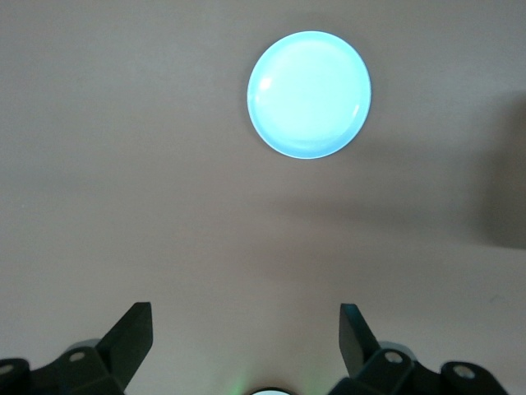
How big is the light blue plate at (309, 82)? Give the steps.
Real span ≈ 18.6 cm
Opposite edges: (309, 31), (309, 158)
Span in the image = 158 − 31 = 127 px
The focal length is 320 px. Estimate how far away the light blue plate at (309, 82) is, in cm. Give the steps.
Depth = focal length × real span ÷ span in the image = 320 × 18.6 ÷ 127 = 46.9 cm
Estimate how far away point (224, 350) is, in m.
0.647
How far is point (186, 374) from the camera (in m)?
0.671
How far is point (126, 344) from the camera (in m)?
0.122
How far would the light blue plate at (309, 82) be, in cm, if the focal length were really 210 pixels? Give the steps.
Depth = focal length × real span ÷ span in the image = 210 × 18.6 ÷ 127 = 30.8 cm
